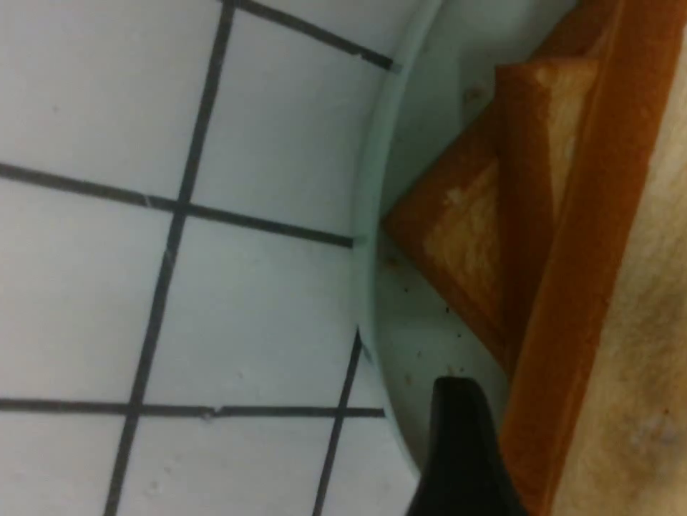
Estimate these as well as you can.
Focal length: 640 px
Q: In this image, which is closer: the surface at column 355, row 51 or the surface at column 6, row 104?
a) the surface at column 6, row 104 b) the surface at column 355, row 51
A: a) the surface at column 6, row 104
Q: Need the farther of the surface at column 407, row 199 and the surface at column 197, row 40 from the camera.
a) the surface at column 197, row 40 b) the surface at column 407, row 199
A: b) the surface at column 407, row 199
Q: In this photo, does the surface at column 107, row 362 lie less than 6 centimetres from the point the shot was taken from?
a) Yes b) No
A: b) No
Q: Could you estimate how far the surface at column 657, row 261 is from the camera?
a) 29.8 centimetres b) 13.5 centimetres c) 6.2 centimetres
A: b) 13.5 centimetres
Q: In this picture, how far from the camera is the surface at column 241, row 233?
a) 6.8 centimetres b) 14.5 centimetres c) 3.2 centimetres
A: b) 14.5 centimetres
